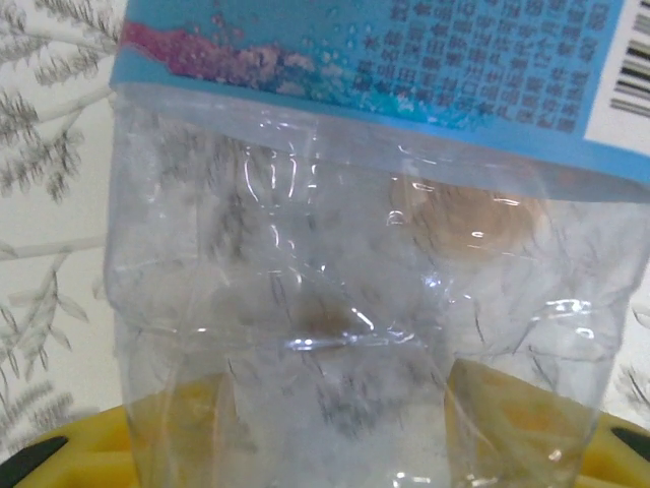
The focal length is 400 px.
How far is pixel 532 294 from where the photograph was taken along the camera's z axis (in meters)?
0.10

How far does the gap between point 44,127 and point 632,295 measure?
15.6 cm

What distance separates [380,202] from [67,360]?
9.0 centimetres

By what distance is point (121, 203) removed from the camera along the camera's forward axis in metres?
0.10

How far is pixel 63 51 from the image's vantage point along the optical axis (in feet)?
0.32

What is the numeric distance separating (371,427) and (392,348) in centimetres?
2.2

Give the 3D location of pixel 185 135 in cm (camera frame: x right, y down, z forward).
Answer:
(-3.5, -2.7, 9.7)

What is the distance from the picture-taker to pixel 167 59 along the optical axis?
0.295 ft

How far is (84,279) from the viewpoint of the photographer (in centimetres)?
10.0

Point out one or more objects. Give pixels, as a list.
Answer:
- clear plastic bottle [345, 295]

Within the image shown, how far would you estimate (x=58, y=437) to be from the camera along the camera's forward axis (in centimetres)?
6.5

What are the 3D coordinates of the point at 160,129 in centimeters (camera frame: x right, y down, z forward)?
(-4.1, -2.8, 9.7)

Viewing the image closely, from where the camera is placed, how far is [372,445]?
0.338ft

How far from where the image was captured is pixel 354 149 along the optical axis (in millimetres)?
96

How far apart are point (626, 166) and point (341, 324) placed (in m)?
0.08
